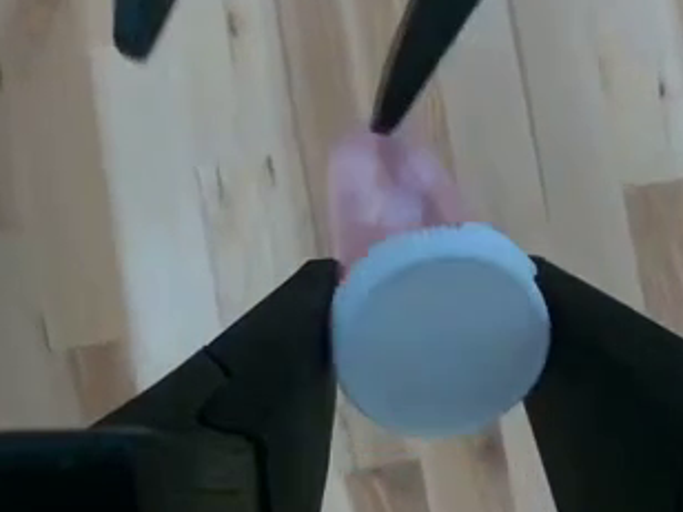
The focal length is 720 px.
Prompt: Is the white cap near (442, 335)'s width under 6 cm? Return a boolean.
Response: True

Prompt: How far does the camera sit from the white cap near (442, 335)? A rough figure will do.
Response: 9 cm

